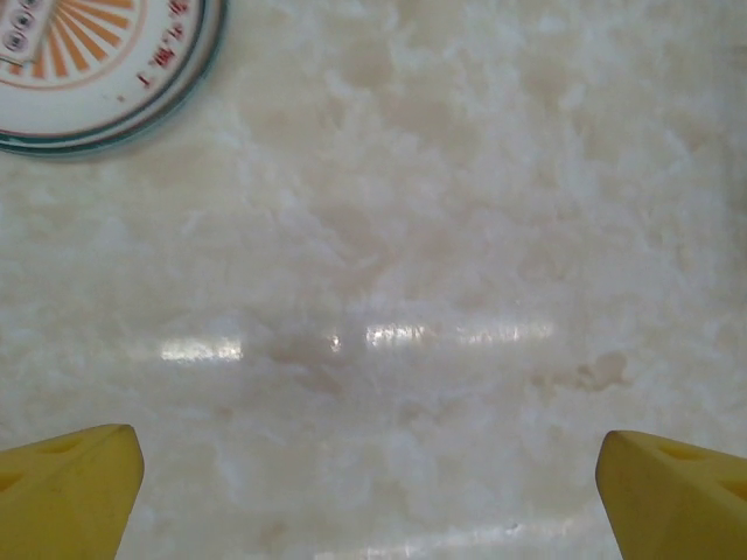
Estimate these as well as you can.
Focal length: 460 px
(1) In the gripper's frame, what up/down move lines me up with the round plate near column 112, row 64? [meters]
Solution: 0.071 m up
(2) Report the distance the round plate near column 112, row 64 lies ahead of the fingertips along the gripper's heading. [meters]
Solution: about 0.223 m
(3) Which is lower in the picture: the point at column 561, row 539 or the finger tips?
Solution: the point at column 561, row 539
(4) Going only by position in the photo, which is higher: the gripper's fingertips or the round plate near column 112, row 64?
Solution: the round plate near column 112, row 64
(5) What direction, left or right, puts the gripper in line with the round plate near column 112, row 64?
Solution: left
